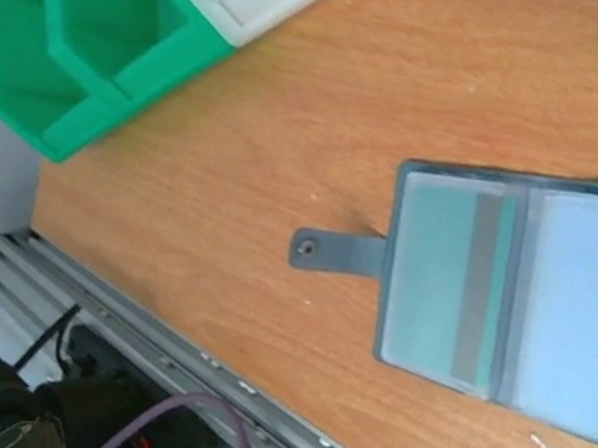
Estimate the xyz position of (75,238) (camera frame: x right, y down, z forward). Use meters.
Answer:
(-0.196, 0.013, 0.599)

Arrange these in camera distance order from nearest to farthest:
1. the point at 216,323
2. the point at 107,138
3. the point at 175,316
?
the point at 216,323
the point at 175,316
the point at 107,138

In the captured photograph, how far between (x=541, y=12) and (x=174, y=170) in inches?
11.34

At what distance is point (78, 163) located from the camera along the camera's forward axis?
0.598 meters

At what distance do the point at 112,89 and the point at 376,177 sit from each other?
211mm

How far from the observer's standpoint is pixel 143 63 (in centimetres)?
43.5

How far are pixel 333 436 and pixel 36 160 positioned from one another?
19.75 inches

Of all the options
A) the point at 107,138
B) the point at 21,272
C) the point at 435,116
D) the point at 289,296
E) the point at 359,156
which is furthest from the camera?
the point at 21,272

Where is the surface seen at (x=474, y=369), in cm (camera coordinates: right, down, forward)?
(7.9, 6.5, 29.7)

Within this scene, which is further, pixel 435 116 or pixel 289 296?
pixel 289 296

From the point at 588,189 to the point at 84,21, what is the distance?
349mm

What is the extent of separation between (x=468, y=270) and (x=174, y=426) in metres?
0.255

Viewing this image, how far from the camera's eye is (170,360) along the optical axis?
492mm

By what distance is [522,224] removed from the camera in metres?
0.283

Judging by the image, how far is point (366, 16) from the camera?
0.363 meters

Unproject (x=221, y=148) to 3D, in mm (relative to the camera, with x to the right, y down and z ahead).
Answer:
(-51, -51, 452)

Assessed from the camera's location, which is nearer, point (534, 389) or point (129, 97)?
point (534, 389)

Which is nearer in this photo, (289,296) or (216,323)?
(289,296)

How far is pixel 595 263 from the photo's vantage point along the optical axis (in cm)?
26.0

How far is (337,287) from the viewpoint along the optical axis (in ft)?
1.220

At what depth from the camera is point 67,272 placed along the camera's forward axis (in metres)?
0.613

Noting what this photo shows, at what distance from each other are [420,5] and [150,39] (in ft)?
0.759

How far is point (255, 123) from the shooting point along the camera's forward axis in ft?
1.397
